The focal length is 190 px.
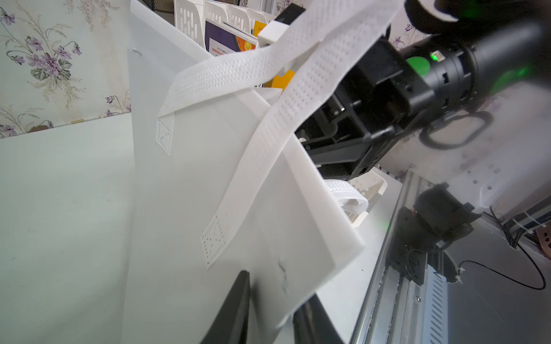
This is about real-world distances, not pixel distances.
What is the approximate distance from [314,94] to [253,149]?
37mm

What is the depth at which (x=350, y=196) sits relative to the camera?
139 mm

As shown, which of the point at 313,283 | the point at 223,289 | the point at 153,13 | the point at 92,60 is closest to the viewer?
the point at 313,283

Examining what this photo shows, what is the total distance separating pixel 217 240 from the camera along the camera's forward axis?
4.77 inches

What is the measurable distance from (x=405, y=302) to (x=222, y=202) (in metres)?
0.41

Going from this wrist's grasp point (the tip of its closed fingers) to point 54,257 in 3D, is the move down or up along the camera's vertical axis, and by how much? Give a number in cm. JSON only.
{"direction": "down", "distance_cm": 6.6}

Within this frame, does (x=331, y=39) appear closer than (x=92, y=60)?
Yes

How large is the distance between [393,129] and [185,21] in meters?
0.52

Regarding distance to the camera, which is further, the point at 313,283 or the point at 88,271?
the point at 88,271

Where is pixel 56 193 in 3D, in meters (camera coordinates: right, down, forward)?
(-0.377, 0.039, 0.337)

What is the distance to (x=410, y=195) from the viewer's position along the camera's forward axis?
59.2 centimetres

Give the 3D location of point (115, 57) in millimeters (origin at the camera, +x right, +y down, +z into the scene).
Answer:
(-407, -272, 500)

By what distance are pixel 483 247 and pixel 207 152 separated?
2.385 feet

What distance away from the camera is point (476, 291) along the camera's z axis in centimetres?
40.2

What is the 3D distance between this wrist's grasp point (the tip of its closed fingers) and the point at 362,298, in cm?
33.5

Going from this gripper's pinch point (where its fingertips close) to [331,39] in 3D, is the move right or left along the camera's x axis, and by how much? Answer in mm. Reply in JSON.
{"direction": "right", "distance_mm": 24}

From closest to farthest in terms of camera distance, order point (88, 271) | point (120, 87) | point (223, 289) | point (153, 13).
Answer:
point (223, 289), point (153, 13), point (88, 271), point (120, 87)

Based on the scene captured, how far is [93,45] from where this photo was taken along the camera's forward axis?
1.507 ft

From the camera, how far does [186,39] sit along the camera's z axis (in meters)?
0.12

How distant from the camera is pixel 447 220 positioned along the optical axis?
356 mm

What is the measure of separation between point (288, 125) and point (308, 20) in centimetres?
4.5

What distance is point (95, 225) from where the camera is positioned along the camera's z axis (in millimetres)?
315

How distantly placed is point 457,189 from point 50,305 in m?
0.63

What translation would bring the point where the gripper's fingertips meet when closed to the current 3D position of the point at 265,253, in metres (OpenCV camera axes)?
(-0.003, -0.014, -0.005)

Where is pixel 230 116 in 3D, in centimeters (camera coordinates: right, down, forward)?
(-2.4, -2.8, 11.1)

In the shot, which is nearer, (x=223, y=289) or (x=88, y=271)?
(x=223, y=289)

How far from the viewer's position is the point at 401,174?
716 millimetres
